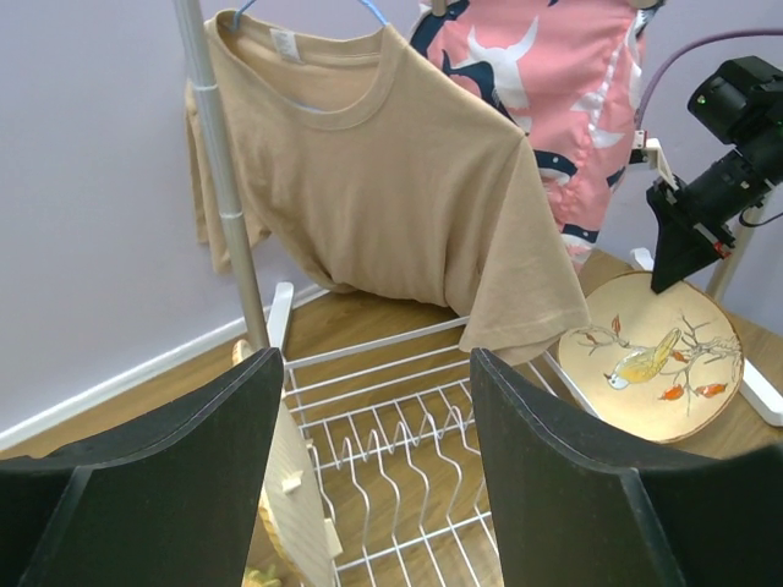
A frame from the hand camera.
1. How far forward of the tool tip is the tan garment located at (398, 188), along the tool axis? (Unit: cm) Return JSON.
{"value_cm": 32.9}
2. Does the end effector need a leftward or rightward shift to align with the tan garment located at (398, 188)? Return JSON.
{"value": "right"}
